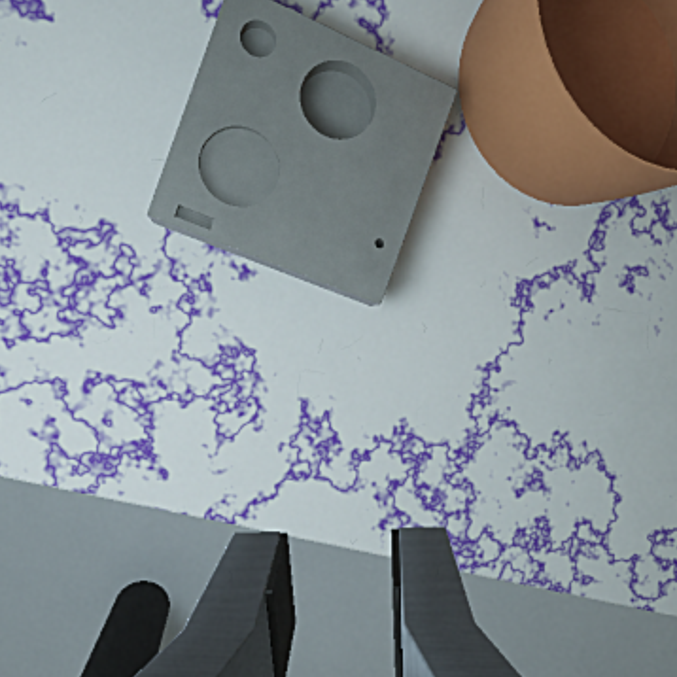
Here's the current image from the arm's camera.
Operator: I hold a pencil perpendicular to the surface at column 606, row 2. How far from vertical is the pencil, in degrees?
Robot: 0
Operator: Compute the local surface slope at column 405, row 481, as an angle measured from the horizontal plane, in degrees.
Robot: 0
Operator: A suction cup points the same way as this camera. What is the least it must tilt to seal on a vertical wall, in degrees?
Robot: 82
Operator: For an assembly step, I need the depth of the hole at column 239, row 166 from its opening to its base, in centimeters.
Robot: 0.6
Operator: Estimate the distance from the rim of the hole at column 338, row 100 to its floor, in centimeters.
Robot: 1.9
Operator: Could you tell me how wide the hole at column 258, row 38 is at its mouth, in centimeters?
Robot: 2.3
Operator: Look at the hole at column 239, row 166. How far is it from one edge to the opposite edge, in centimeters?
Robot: 5.0
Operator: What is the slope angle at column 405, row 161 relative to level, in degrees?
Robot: 0
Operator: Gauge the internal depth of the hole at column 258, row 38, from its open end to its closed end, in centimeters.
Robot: 1.2
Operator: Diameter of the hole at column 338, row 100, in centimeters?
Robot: 5.0
